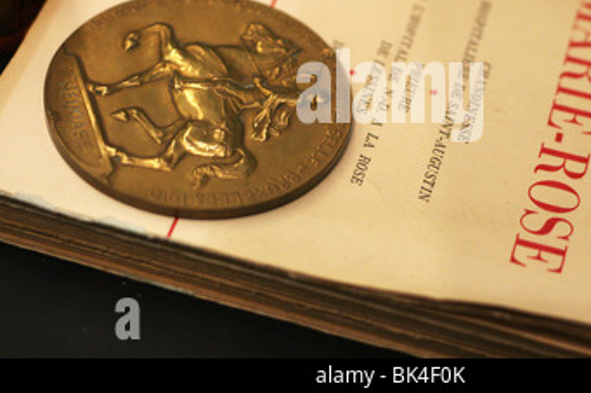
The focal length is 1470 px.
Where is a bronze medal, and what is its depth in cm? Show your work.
Pixel: (191, 104)
Opposite edges: (45, 87), (347, 125)
Span in pixels = √((347 − 45)² + (125 − 87)²) = 304 px
Real span ≈ 6.9 cm
Distance = focal length × real span ÷ span in pixels = 1470 × 6.9 ÷ 304 = 33.4 cm
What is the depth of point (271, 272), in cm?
31.9
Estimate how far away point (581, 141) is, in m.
0.349
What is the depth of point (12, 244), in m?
0.334
